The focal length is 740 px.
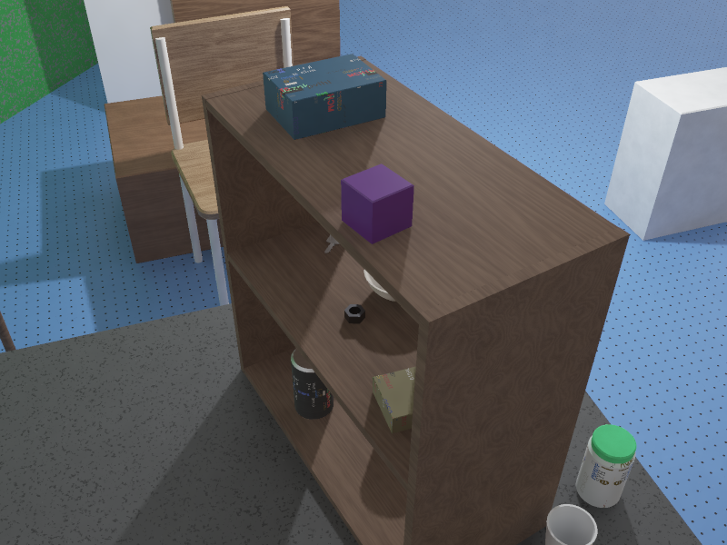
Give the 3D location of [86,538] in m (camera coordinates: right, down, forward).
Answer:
(-0.405, 0.389, 1.089)

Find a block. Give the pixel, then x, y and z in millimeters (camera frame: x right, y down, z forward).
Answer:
(377, 203), at (14, -68, 723)

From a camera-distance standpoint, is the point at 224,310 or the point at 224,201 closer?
the point at 224,201

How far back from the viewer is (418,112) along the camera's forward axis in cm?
97.6

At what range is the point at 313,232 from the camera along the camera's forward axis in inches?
47.70

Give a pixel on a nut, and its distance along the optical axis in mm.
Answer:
[354, 317], 1035 mm

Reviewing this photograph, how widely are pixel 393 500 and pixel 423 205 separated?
20.62 inches

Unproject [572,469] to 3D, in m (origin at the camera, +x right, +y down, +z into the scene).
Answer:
(0.334, 0.314, 1.186)

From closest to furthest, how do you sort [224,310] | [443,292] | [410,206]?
[443,292], [410,206], [224,310]

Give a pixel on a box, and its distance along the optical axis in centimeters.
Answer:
(324, 95), 90.1 centimeters

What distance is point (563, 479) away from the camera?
1.17m

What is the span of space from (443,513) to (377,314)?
0.959ft

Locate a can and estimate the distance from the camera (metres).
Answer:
(309, 390), 1.192 metres

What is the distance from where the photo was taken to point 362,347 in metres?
1.01

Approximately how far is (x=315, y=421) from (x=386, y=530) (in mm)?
233

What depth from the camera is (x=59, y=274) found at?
8.528 ft

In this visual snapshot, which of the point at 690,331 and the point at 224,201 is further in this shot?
the point at 690,331

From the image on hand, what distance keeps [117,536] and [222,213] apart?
49.9cm

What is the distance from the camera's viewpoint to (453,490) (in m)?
0.87

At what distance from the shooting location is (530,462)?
0.95 m

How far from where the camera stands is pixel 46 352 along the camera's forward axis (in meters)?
1.38
